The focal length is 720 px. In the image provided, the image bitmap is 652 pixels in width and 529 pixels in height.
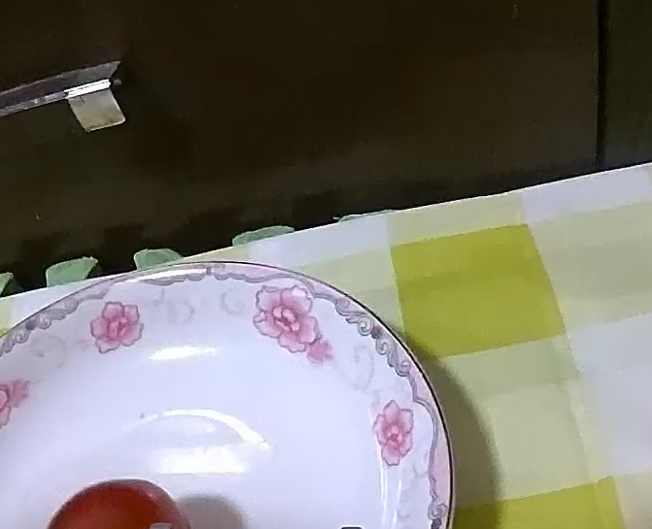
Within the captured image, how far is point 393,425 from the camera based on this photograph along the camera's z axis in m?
0.200

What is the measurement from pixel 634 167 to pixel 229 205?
0.559ft

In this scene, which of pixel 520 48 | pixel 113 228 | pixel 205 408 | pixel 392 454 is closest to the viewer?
pixel 392 454

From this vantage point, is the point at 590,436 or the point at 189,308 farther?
the point at 189,308

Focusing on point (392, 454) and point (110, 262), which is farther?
point (110, 262)

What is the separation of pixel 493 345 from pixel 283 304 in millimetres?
72

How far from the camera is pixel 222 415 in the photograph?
0.231 metres

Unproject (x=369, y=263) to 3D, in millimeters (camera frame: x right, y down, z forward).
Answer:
(17, 0, 277)

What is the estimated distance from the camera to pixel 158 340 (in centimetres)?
25.0

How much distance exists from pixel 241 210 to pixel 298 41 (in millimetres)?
80

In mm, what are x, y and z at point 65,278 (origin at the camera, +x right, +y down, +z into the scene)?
(-117, 4, 314)

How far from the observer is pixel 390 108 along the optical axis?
0.274 m

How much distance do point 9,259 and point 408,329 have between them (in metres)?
0.192

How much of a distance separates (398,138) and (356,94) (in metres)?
0.025

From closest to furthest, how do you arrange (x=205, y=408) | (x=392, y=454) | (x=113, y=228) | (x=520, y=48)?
(x=392, y=454) → (x=205, y=408) → (x=520, y=48) → (x=113, y=228)

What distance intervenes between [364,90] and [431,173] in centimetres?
4.6

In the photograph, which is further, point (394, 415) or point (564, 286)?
point (564, 286)

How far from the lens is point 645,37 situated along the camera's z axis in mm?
247

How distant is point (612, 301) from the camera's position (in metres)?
0.240

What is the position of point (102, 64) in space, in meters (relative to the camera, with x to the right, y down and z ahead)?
(-0.083, -0.079, 0.261)

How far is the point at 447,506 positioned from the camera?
163 mm

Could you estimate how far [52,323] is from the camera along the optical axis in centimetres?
24.7

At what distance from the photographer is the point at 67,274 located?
31.5cm
